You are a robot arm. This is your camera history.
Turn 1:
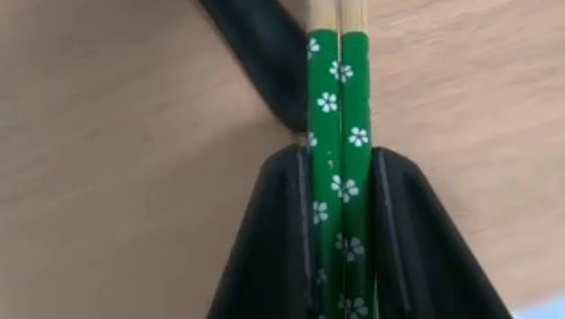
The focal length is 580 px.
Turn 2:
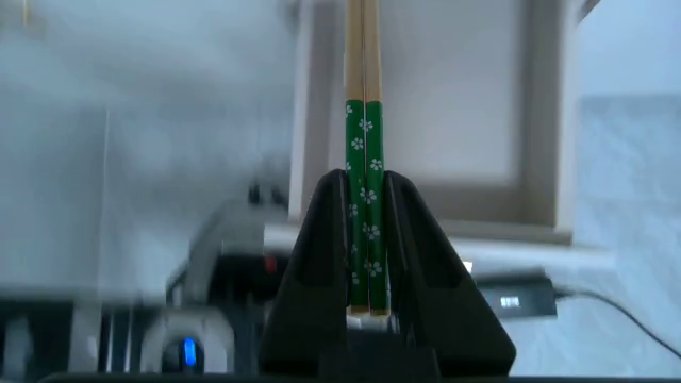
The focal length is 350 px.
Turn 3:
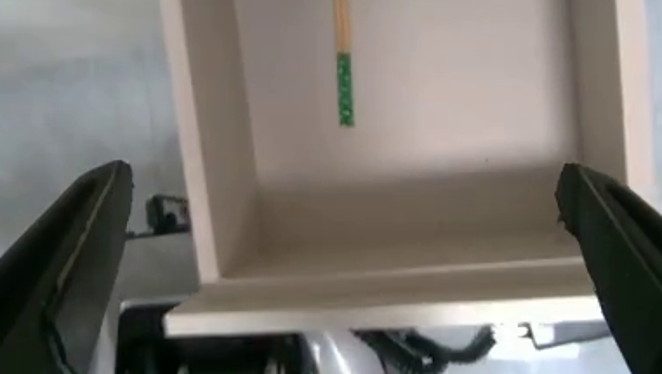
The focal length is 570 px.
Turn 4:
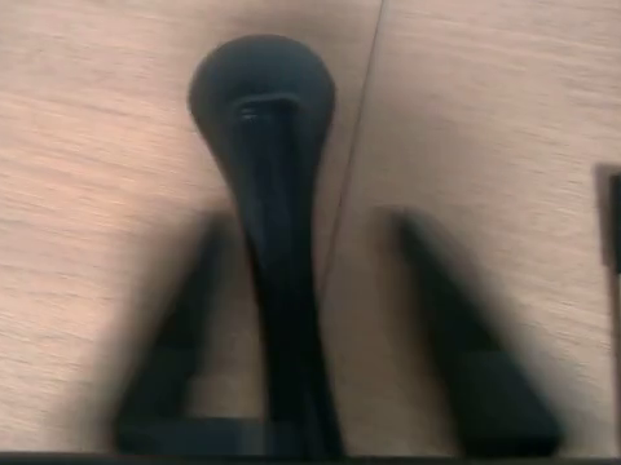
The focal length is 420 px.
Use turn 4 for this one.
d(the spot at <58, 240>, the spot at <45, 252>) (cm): 0.5
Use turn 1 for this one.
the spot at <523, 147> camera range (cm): 17.1
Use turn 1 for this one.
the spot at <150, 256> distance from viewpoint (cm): 16.7
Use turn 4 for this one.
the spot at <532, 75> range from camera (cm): 17.0
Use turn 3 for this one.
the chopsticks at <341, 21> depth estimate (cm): 54.6
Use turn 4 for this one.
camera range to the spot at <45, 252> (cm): 13.1
